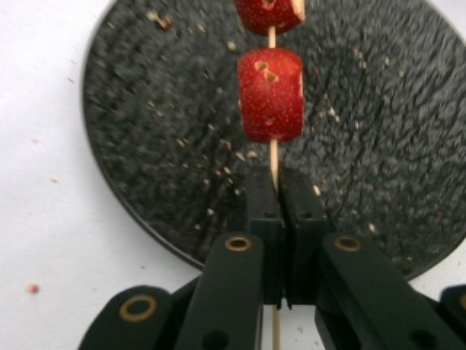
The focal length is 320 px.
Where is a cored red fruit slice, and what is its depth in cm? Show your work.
Pixel: (268, 66)
Opposite edges: (269, 48), (273, 137)
Size in the image = √((273 - 269)² + (137 - 48)²) = 89 px
Actual size ≈ 2.6 cm
Depth = focal length × actual size / size in the image = 320 × 2.6 / 89 = 9.3 cm
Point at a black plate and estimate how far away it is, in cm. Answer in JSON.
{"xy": [395, 149], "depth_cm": 16.3}
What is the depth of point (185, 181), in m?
0.14
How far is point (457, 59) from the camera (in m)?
0.18
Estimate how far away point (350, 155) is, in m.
0.16
